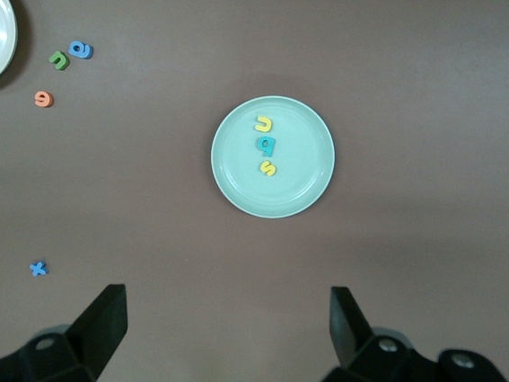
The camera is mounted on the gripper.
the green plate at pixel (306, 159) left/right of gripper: Right.
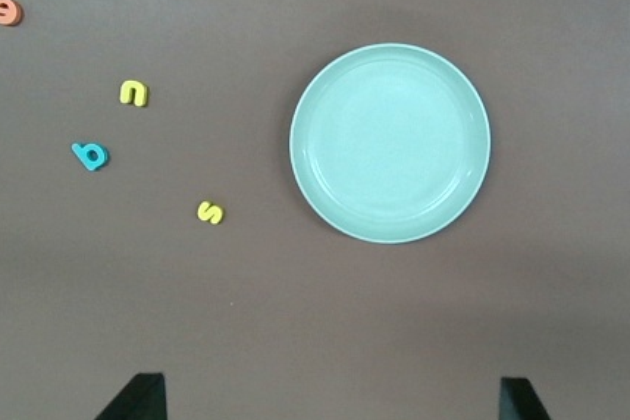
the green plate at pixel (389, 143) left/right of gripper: Right.
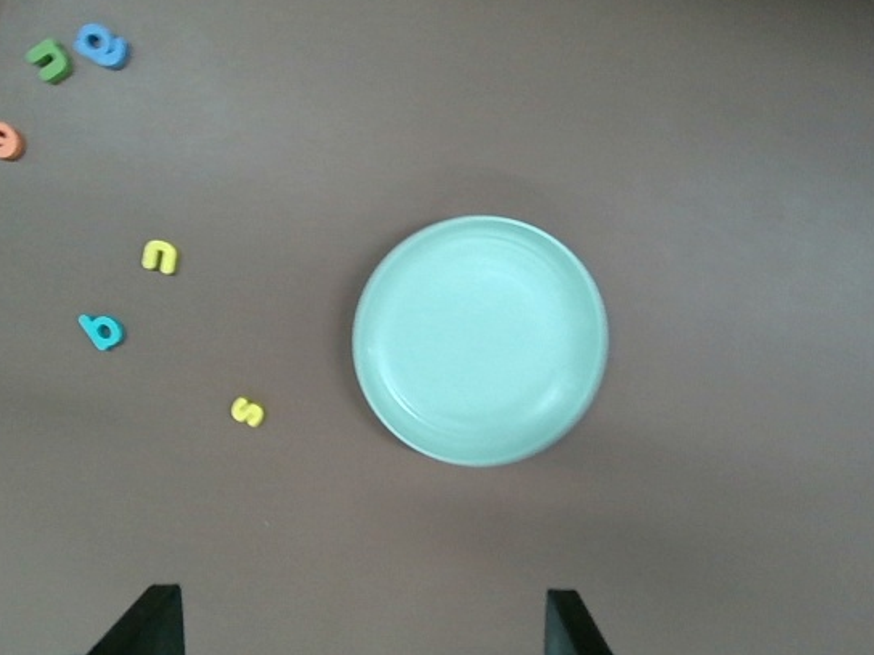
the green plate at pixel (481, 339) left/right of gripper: Right.
